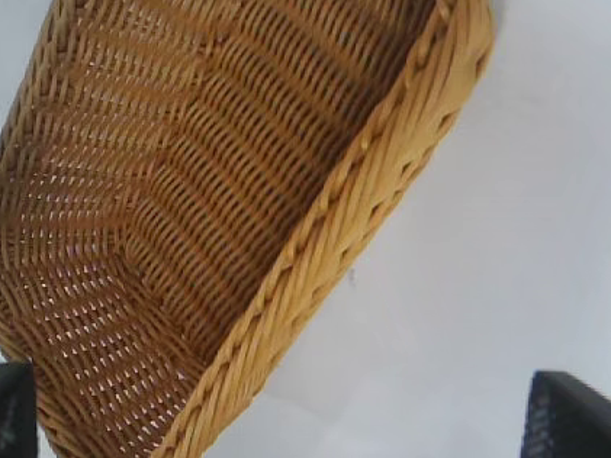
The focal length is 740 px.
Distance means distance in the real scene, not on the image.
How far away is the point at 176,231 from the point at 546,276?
0.626 ft

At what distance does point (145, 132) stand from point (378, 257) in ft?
0.456

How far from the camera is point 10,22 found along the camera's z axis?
1.599 feet

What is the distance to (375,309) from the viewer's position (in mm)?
313

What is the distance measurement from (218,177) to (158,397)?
11.0 centimetres

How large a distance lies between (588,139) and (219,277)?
0.608ft

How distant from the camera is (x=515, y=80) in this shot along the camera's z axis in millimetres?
270

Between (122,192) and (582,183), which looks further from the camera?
(122,192)

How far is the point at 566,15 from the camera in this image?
10.23 inches

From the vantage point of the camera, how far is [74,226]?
386 mm

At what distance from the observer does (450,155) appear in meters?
0.289

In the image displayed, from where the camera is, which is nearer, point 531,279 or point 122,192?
point 531,279

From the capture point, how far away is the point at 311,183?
13.01 inches

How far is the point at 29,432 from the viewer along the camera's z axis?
11.6 centimetres

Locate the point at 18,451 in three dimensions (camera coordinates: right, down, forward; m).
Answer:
(-0.043, 0.033, 0.111)

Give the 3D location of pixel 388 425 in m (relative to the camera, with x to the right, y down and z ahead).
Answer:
(0.035, 0.082, 0.312)

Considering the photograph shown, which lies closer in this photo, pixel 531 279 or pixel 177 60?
pixel 531 279

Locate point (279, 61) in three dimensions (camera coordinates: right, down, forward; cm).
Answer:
(-1.1, -7.6, 33.8)

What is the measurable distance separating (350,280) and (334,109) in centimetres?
7.4

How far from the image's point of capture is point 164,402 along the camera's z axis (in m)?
0.353

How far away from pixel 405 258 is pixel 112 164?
16.4 cm
